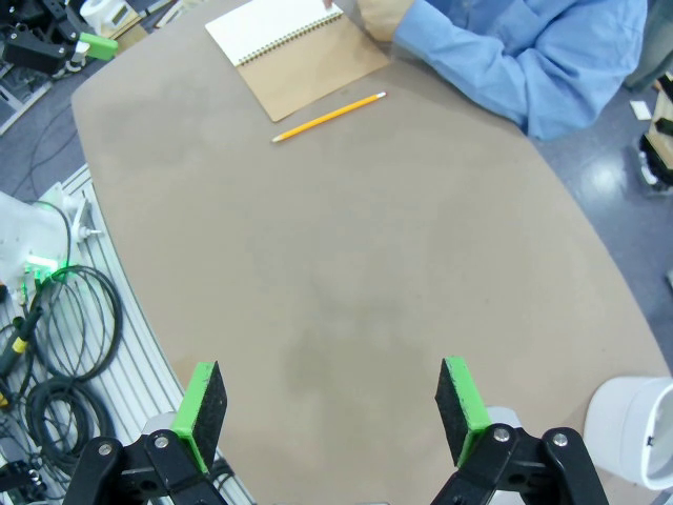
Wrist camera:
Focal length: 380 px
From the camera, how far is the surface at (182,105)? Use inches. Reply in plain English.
In this image, the depth of the surface at (182,105) is roughly 21.5 inches.
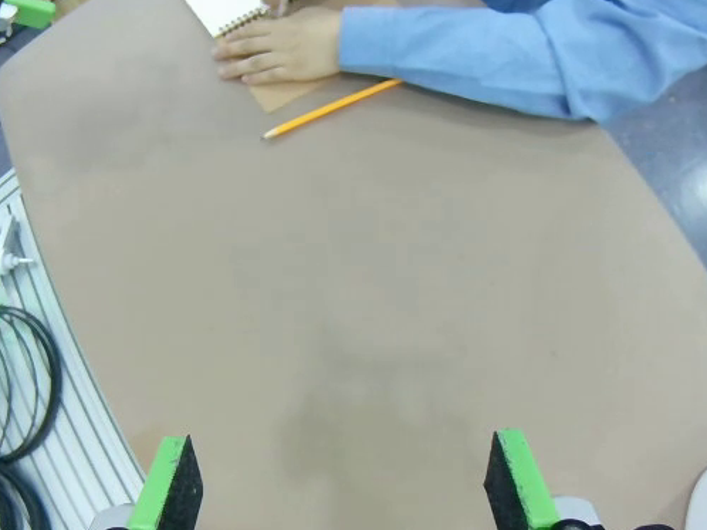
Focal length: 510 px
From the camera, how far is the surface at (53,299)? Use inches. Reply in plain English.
In this image, the depth of the surface at (53,299) is roughly 25.7 inches.
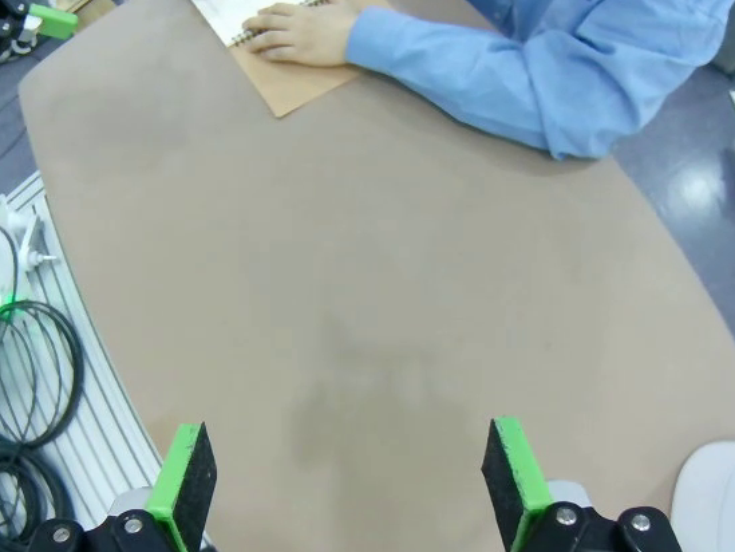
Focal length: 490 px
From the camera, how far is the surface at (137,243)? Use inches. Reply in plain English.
In this image, the depth of the surface at (137,243) is roughly 19.7 inches.
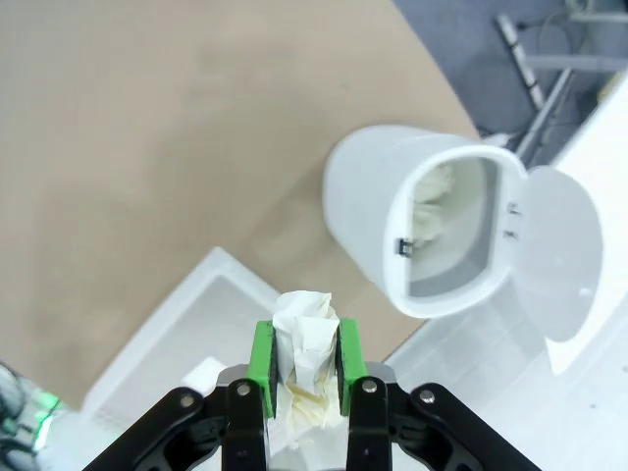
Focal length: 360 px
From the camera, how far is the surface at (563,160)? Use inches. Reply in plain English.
In this image, the depth of the surface at (563,160) is roughly 17.4 inches.
